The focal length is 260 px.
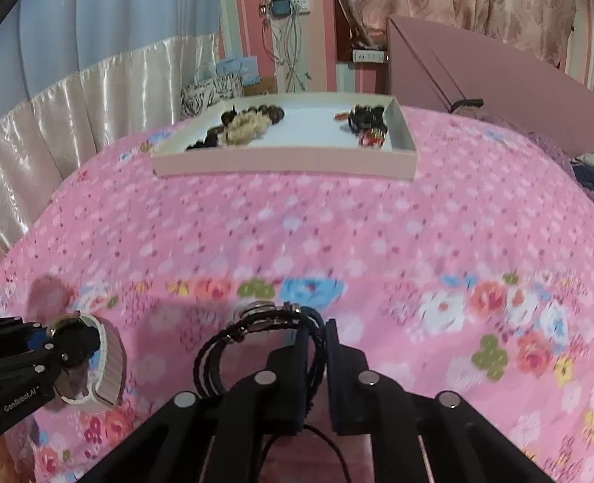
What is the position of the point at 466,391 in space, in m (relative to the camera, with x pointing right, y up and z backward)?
(0.095, -0.084, -0.108)

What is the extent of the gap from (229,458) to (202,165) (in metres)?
0.310

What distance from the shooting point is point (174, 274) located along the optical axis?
0.643 feet

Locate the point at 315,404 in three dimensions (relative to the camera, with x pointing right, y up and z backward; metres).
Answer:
(0.009, -0.085, -0.119)

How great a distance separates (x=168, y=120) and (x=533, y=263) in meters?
0.910

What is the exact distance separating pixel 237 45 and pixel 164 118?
0.658 metres

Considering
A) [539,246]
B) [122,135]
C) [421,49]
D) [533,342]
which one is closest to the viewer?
[533,342]

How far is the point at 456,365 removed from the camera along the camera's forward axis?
0.398 ft

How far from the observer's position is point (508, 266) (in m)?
0.163

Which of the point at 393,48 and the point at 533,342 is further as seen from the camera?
the point at 393,48

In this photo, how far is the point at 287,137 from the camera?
357 mm

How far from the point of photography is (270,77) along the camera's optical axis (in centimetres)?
109.3

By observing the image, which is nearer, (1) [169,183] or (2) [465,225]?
(2) [465,225]

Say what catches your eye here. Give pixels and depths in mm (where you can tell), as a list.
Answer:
- pink headboard (485, 77): 825 mm
- satin curtain (59, 119)
- black corded bracelet (246, 337)

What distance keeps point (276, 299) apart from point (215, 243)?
8.0cm

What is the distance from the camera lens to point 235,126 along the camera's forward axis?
1.160 feet

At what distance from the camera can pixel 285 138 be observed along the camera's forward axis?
35.3 centimetres

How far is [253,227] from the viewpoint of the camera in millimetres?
226
